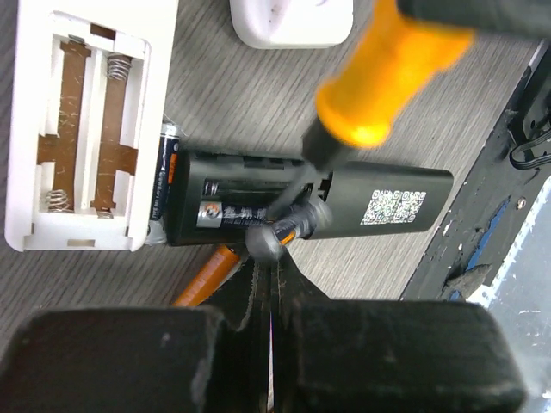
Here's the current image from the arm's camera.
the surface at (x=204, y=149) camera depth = 13cm
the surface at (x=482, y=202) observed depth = 25cm
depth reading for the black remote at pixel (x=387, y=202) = 17cm
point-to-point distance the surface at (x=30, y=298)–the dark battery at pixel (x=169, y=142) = 7cm
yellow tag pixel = not in frame
